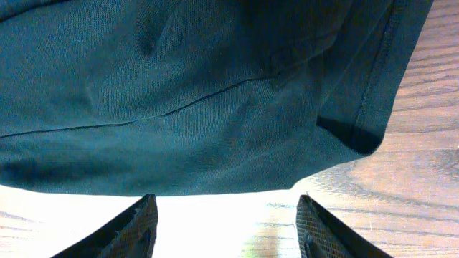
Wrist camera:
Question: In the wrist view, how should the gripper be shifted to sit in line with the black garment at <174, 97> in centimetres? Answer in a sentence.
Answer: Aligning the claw with the black garment at <174, 97> in the tool frame takes 3.3 cm to the left and 2.8 cm up.

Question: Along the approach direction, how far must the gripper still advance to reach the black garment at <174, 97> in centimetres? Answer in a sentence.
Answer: In the pointing direction, the distance still to close between the jaws and the black garment at <174, 97> is 6.6 cm.

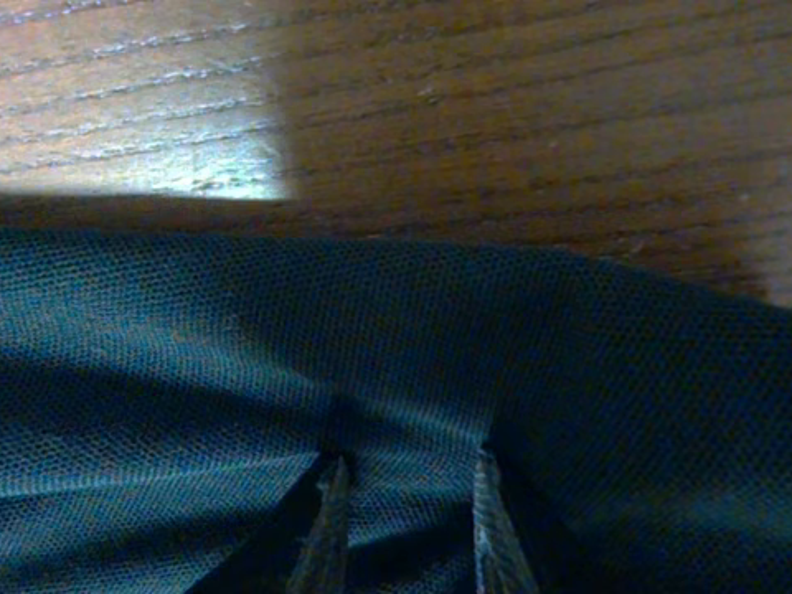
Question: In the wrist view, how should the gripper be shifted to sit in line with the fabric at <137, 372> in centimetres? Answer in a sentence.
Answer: Aligning the claw with the fabric in the tool frame takes 4.4 cm to the left and 2.4 cm up.

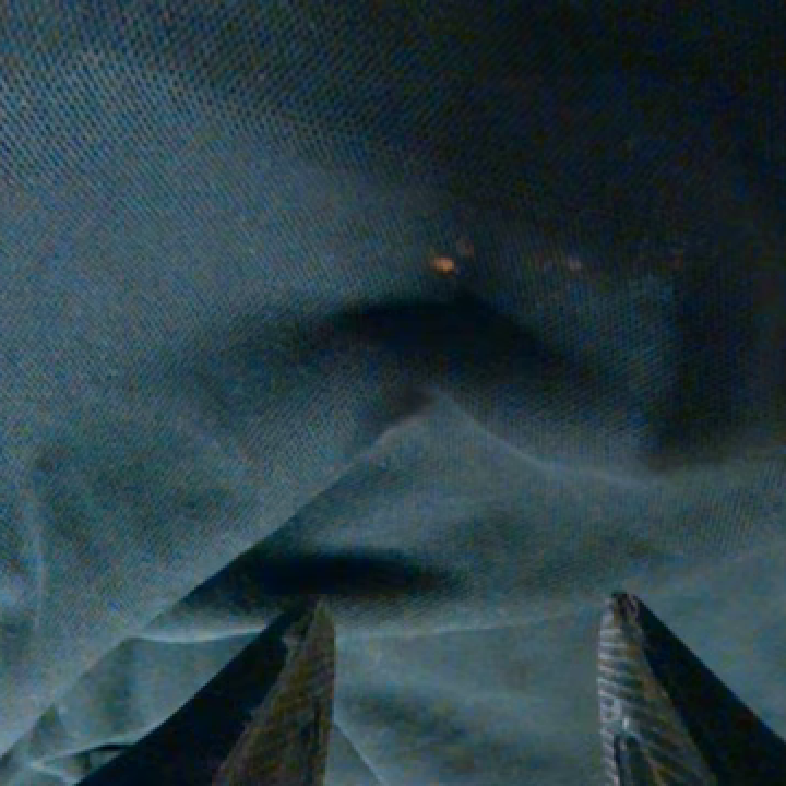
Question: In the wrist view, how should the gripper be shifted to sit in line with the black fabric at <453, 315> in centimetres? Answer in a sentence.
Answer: Aligning the claw with the black fabric at <453, 315> in the tool frame takes 0.2 cm to the left and 3.4 cm up.

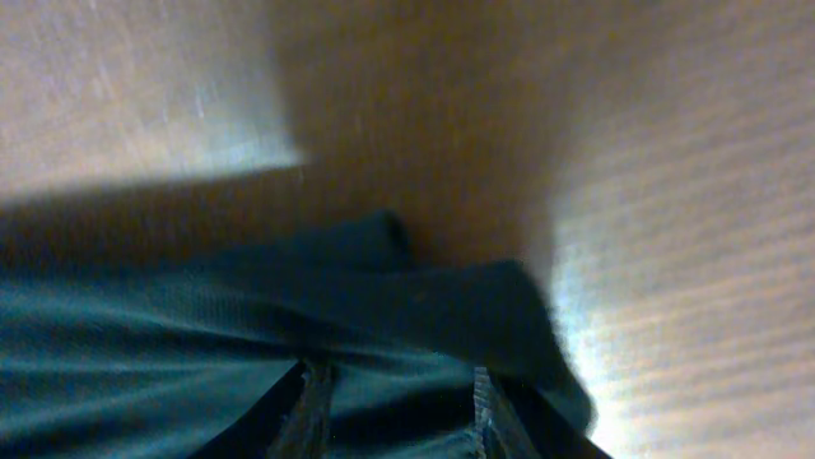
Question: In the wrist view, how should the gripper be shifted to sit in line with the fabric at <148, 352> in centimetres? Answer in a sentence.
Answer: Aligning the claw with the fabric at <148, 352> in the tool frame takes 5.5 cm to the left and 1.0 cm up.

